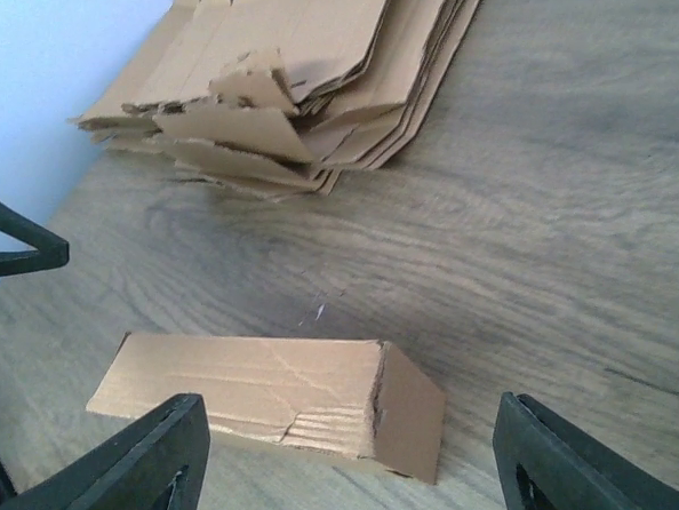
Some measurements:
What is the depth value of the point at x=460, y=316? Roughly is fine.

11 inches

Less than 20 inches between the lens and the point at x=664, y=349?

Yes

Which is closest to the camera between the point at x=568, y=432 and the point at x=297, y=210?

The point at x=568, y=432

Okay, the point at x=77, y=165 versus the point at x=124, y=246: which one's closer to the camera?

The point at x=124, y=246

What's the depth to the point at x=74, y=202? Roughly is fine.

24 inches

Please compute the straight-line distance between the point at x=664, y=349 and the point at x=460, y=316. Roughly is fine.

4 inches

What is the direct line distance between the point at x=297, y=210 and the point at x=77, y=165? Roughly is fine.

19 inches

